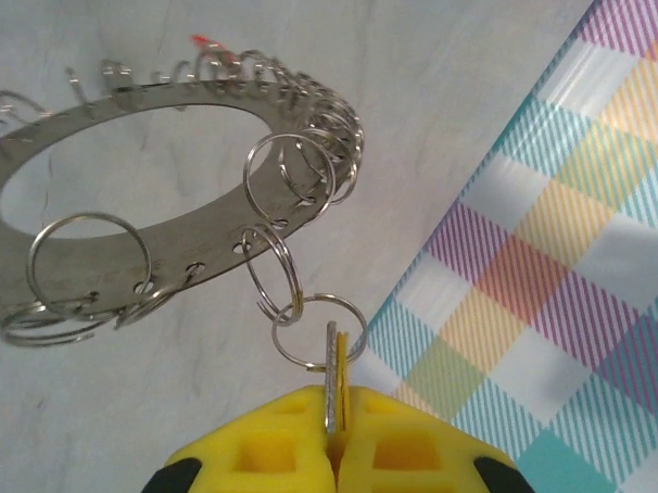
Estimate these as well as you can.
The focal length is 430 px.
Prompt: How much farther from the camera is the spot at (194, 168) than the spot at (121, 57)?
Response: 6.9cm

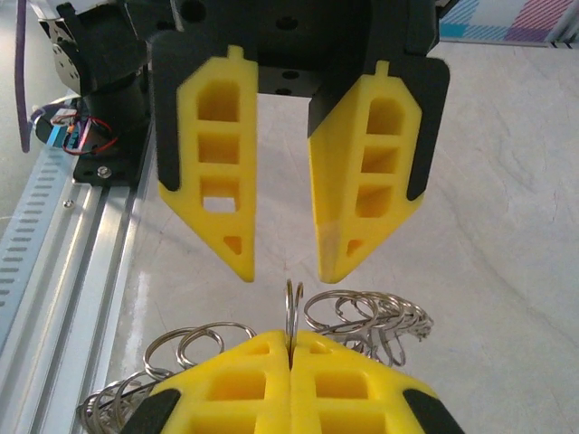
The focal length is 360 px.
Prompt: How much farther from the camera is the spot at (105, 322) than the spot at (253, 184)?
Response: 21.6cm

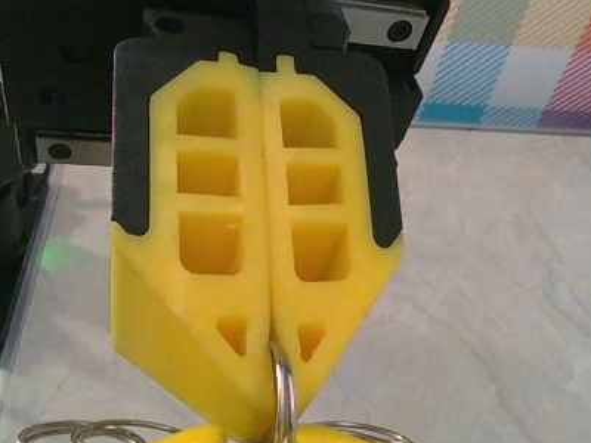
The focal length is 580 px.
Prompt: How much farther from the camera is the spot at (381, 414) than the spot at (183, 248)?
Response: 31.3cm

